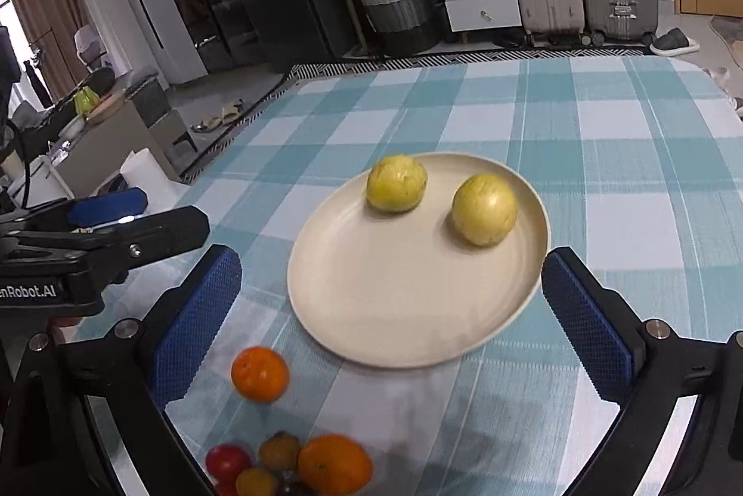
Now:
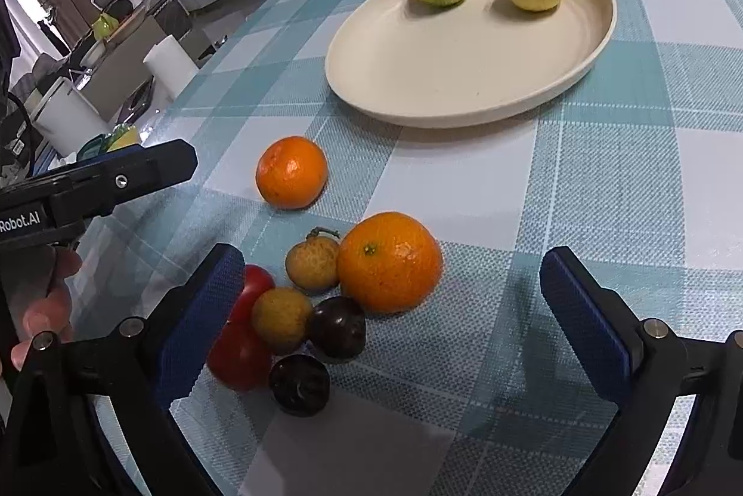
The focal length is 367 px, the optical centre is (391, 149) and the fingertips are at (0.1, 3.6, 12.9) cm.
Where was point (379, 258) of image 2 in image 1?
[326, 471]
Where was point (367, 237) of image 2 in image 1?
[317, 457]
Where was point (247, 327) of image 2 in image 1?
[233, 493]
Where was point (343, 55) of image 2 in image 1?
[303, 261]
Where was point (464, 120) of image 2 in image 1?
[397, 366]
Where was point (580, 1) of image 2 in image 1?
[523, 222]
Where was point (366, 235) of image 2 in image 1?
[317, 455]
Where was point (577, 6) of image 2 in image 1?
[520, 228]
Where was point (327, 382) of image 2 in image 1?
out of view
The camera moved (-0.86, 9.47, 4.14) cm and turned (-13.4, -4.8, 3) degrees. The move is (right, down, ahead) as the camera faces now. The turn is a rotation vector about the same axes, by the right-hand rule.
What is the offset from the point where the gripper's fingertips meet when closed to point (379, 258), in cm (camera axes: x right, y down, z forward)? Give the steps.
Same point in image 1: (326, 471)
Lens distortion: too large to triangulate
Depth ≈ 13.2 cm
Right of the camera = (x - centre x) · depth / focal length = (379 - 391) · 13.2 / 367 = -0.4 cm
Down from the camera = (y - centre y) · depth / focal length = (258 - 149) · 13.2 / 367 = 3.9 cm
From the fingertips = (right, down, depth) - fingertips = (-0.4, 3.9, 13.2) - (0.1, 3.6, 12.9) = (-0.5, 0.3, 0.3) cm
Would the fingertips close on that exact spot? yes
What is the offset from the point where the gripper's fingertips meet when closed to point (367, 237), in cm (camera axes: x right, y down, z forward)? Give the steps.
Same point in image 1: (317, 457)
Lens distortion: too large to triangulate
Depth ≈ 13.8 cm
Right of the camera = (x - centre x) · depth / focal length = (367 - 391) · 13.8 / 367 = -0.9 cm
Down from the camera = (y - centre y) · depth / focal length = (237 - 149) · 13.8 / 367 = 3.3 cm
From the fingertips = (right, down, depth) - fingertips = (-0.9, 3.3, 13.8) - (0.1, 3.6, 12.9) = (-1.0, -0.3, 0.9) cm
Would the fingertips close on that exact spot? maybe
